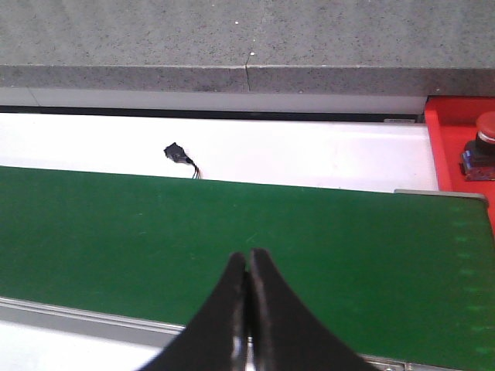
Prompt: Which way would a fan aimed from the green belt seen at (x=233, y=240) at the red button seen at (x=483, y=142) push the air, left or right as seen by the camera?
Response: right

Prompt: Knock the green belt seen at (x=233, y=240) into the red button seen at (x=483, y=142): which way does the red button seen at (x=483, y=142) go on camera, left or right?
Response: right

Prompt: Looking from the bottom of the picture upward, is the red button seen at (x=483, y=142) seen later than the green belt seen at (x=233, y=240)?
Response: yes

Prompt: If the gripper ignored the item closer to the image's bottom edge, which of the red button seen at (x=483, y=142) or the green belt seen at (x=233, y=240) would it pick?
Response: the red button

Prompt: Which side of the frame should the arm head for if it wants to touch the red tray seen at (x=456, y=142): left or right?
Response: right

